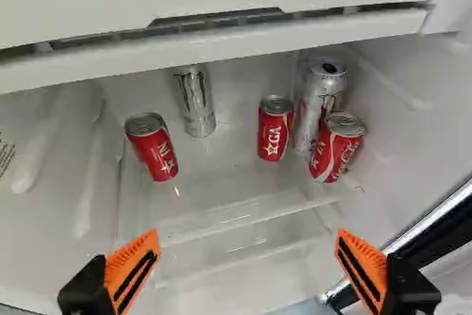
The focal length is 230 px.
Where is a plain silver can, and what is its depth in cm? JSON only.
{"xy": [196, 103], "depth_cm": 39.4}
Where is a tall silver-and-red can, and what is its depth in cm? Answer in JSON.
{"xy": [320, 101], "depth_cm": 32.7}
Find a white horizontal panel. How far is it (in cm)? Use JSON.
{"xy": [219, 50], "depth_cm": 15.7}
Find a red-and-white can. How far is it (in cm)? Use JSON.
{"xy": [337, 148], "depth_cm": 32.2}
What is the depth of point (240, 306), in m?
0.63
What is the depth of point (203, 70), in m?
0.36
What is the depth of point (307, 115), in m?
0.35
